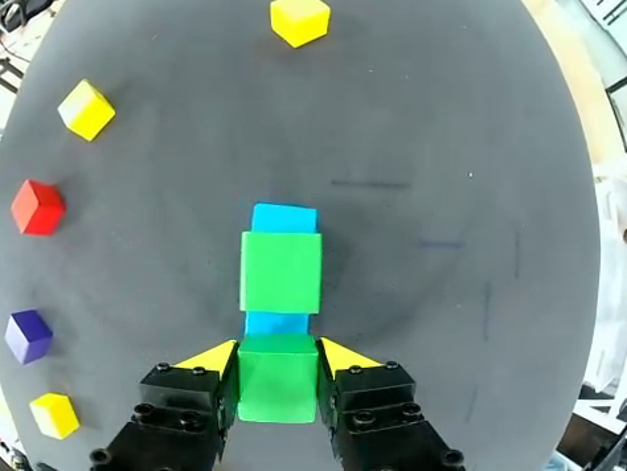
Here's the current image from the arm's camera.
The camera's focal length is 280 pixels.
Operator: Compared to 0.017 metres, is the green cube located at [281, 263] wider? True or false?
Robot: true
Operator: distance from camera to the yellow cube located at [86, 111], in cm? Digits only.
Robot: 14.2
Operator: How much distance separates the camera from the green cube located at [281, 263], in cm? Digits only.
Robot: 10.3
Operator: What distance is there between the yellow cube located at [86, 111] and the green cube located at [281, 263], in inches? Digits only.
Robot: 6.8
